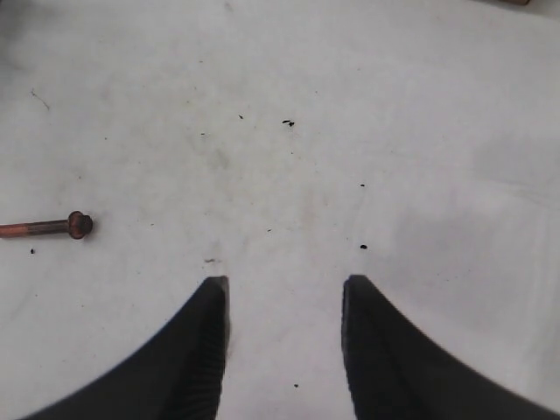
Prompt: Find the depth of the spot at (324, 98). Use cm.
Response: 33 cm

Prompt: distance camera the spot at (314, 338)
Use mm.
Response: 283 mm

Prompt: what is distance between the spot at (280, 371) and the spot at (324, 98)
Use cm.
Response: 20 cm

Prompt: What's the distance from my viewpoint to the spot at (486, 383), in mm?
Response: 70 mm

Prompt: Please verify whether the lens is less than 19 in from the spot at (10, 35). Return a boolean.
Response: true

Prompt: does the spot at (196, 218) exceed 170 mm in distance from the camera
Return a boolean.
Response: true

